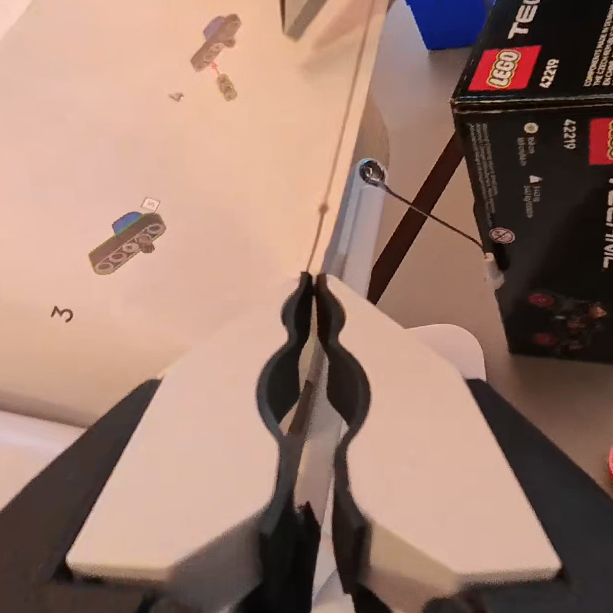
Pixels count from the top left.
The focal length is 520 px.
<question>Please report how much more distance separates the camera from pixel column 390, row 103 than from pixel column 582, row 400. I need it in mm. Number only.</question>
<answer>206</answer>
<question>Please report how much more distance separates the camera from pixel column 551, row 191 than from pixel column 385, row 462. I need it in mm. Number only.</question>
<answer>121</answer>
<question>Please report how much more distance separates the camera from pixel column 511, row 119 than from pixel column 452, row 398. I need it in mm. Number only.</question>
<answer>90</answer>
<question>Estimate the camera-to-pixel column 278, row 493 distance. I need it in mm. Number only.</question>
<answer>72</answer>
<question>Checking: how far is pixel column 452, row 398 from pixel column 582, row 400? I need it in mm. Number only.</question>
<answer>253</answer>
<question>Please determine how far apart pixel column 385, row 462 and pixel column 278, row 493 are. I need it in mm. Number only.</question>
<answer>17</answer>
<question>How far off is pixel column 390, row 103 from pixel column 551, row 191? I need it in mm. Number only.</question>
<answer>340</answer>
